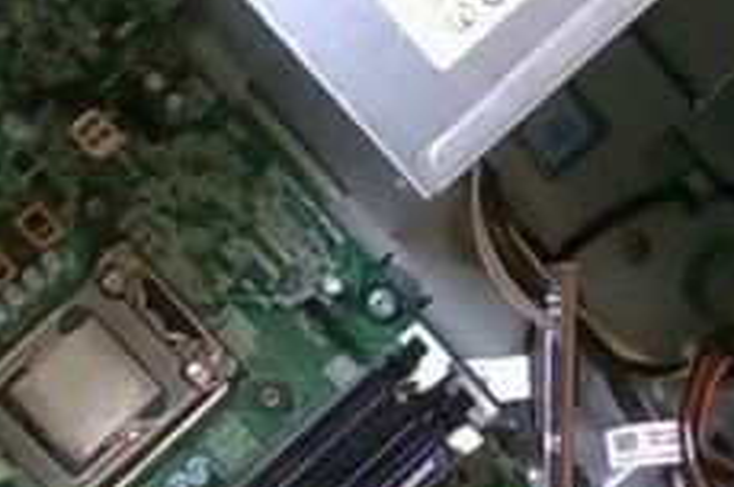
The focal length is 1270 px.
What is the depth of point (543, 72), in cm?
23.8
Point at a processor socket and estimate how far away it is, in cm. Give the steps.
Location: (120, 373)
Endpoints: (22, 466), (185, 308)
Apparent span = sqrt((185 - 22)^2 + (466 - 308)^2) = 227 px
True span: about 6.6 cm
Distance from the camera = focal length * true span / apparent span = 1270 * 6.6 / 227 = 36.9 cm
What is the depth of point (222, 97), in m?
0.374
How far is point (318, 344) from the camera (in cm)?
38.0
